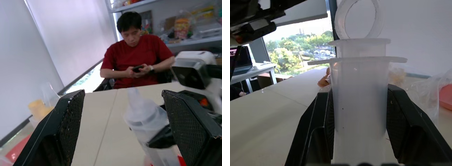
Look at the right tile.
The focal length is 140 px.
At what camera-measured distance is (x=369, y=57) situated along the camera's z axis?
72mm

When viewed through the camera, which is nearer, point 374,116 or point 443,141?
point 443,141

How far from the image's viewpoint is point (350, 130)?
0.083 m

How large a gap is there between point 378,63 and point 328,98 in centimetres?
3.4

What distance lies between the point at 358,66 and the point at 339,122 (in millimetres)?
37

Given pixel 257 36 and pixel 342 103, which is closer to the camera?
pixel 342 103

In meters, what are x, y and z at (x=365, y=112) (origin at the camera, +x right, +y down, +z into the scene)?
(0.015, 0.017, 0.079)

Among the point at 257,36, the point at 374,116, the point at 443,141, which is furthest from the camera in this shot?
the point at 257,36

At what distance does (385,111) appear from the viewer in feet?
0.266

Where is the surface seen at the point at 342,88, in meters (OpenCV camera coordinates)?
(0.002, 0.004, 0.080)

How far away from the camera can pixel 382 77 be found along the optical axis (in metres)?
0.077

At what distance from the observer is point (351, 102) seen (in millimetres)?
79

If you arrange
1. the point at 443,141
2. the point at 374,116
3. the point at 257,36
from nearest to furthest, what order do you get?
the point at 443,141 < the point at 374,116 < the point at 257,36

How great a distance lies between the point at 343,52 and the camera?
0.079 meters

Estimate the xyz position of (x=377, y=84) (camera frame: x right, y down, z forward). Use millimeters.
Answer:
(22, 1, 76)

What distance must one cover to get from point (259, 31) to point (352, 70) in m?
0.118

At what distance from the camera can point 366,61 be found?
0.073 meters

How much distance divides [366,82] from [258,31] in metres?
0.125

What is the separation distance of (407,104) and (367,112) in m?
0.022

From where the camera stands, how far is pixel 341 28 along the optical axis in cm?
8.2

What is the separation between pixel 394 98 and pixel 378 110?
0.012 m

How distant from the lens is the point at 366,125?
0.264 feet
